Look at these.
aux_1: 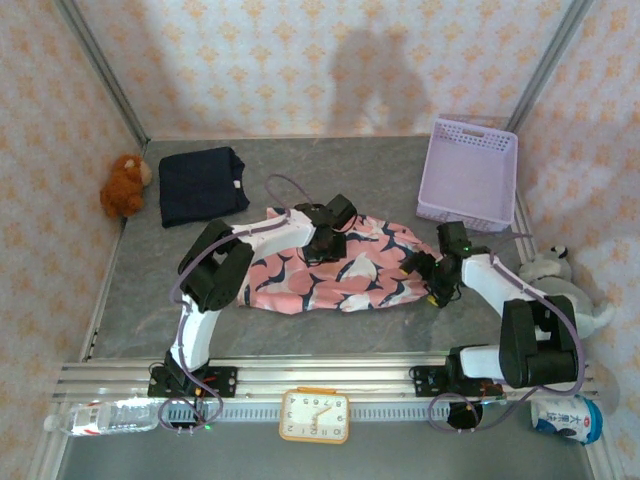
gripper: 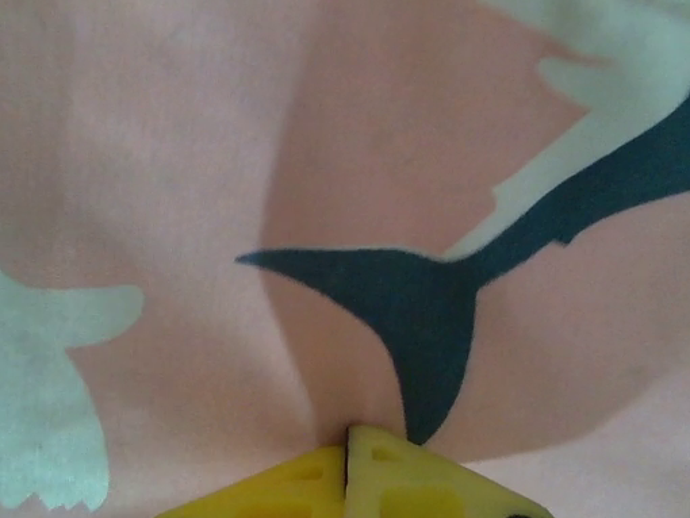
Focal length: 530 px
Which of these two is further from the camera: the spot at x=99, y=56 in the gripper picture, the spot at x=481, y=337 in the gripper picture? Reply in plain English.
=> My answer is the spot at x=481, y=337 in the gripper picture.
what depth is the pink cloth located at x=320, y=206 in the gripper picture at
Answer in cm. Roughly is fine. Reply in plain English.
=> Depth: 9 cm.
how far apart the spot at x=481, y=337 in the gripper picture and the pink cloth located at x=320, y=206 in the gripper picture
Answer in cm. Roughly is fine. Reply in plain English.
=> I get 4 cm.
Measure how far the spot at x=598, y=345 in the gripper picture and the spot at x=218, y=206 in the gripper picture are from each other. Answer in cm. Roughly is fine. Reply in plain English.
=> The distance is about 8 cm.
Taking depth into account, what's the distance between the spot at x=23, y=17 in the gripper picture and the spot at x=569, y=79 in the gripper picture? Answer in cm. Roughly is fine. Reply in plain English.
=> Estimated: 9 cm.
